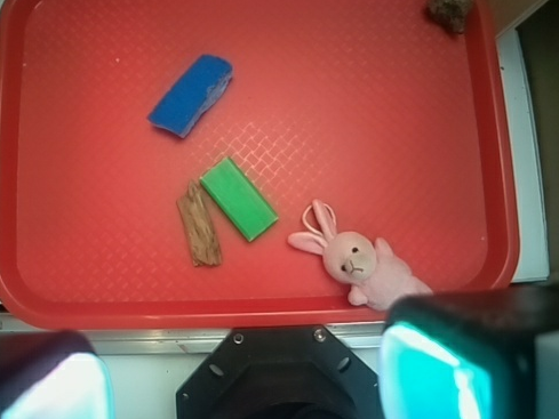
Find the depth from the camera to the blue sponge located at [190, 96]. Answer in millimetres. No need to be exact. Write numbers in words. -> Two hundred seventy-seven millimetres
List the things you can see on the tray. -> Blue sponge-like piece, green block, piece of wood, pink plush bunny, brown lump
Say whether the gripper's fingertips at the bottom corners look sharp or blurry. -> Blurry
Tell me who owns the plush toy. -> Can't tell from the photo
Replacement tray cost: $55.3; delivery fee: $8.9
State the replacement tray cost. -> The replacement tray cost is $55.3.
